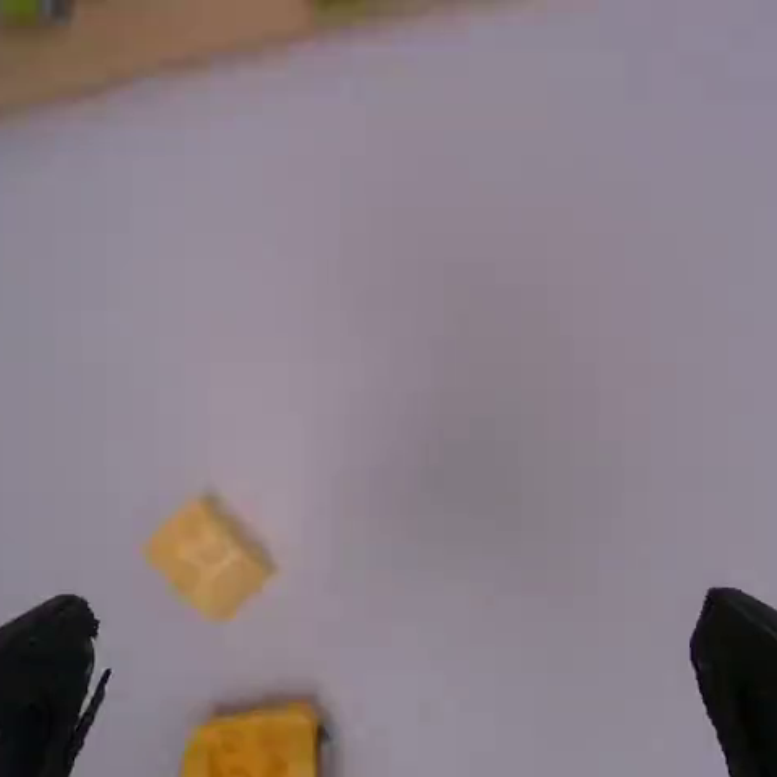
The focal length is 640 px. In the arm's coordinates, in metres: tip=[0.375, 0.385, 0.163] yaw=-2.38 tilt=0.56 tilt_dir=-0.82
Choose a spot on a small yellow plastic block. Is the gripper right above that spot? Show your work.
Small yellow plastic block: at (199, 549)
Where the gripper would land: (395, 516)
Offset right in the image ≈ -0.085 m
Offset up in the image ≈ -0.013 m
Image right, in the arm's axes = (cos(yaw), sin(yaw)) = (cos(-2.38), sin(-2.38)) = (-0.724, -0.690)
Image up, in the arm's axes = (-sin(yaw), cos(yaw)) = (0.690, -0.724)
Move = offset right × image right + offset up × image up = -0.085 × (-0.724, -0.690) + (-0.013) × (0.690, -0.724) = (0.053, 0.068) m
Target = tip + move = (0.375, 0.385) + (0.053, 0.068) = (0.428, 0.453) m
Distance to move = √(0.053² + 0.068²) = 0.086 m
Lined up (within 0.02 m)? 0.086 ≥ 0.02, so no
